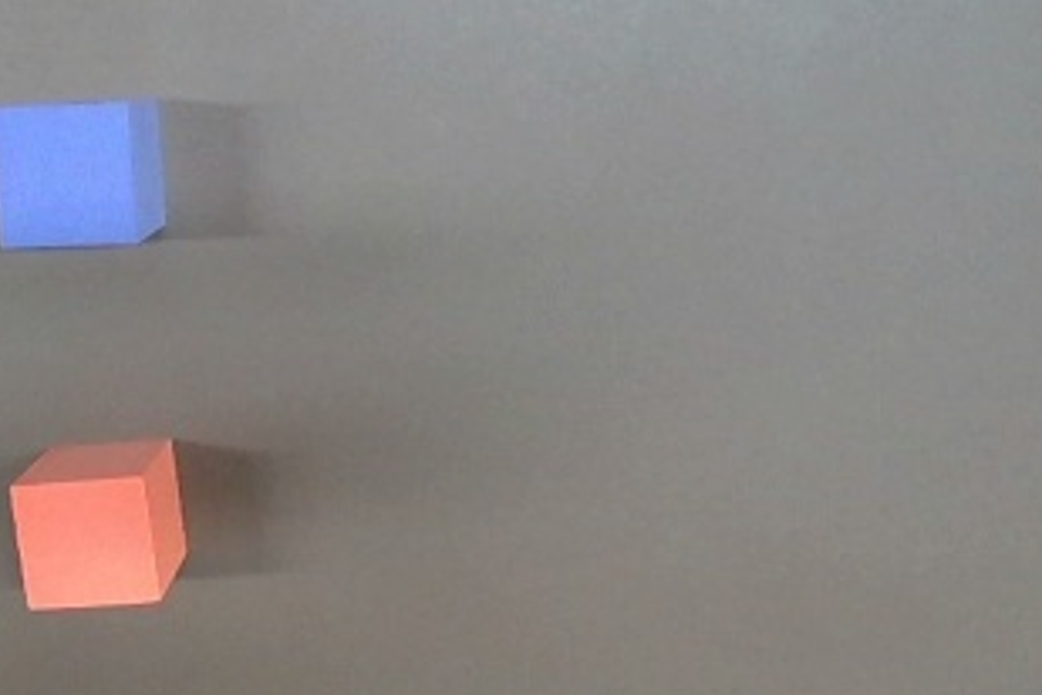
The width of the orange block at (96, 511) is 0.073 meters.
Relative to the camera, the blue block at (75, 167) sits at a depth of 0.556 meters.
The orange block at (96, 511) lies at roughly 0.590 meters from the camera.
